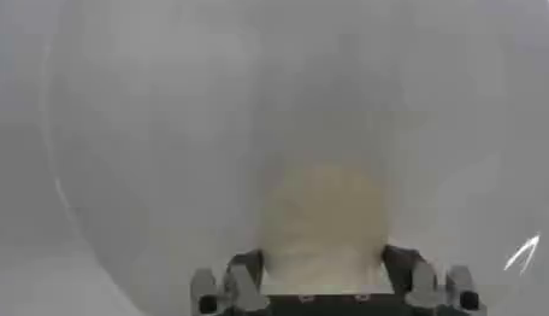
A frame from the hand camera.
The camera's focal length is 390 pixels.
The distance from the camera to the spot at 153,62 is 22 centimeters.
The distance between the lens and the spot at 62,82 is 20 centimeters.
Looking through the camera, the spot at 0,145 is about 21 centimeters away.
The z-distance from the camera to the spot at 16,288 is 22 centimeters.
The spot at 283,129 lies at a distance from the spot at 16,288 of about 17 centimeters.
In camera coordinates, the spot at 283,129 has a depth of 23 centimeters.
